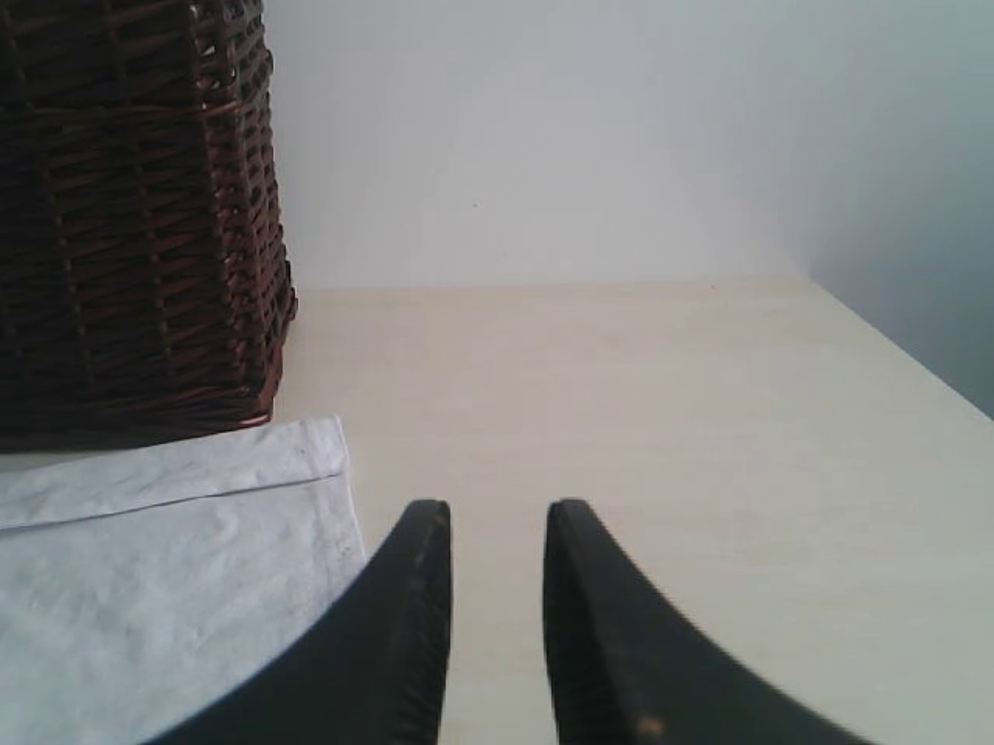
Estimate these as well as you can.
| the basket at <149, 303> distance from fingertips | 14.6 inches |
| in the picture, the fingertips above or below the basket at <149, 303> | below |
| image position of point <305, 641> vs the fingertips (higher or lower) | lower |
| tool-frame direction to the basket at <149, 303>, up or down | down |
